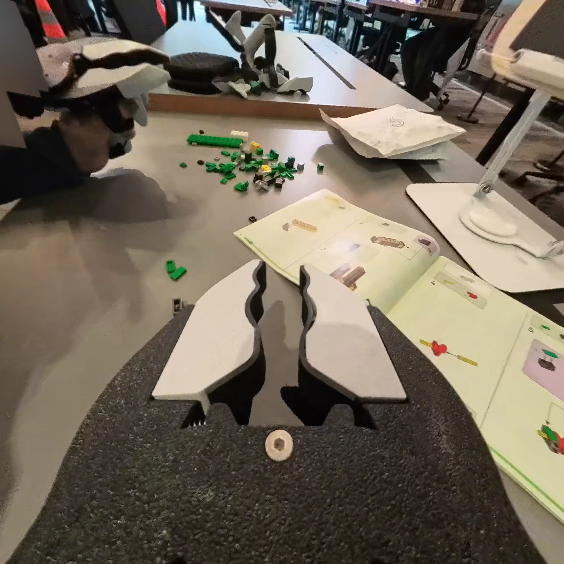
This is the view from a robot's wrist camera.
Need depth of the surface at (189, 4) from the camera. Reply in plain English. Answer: Maybe 2423 mm.
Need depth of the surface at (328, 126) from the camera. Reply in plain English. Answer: Maybe 541 mm.
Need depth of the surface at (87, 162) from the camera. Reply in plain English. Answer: Maybe 310 mm.
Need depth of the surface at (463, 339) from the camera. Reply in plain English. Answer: Maybe 224 mm.
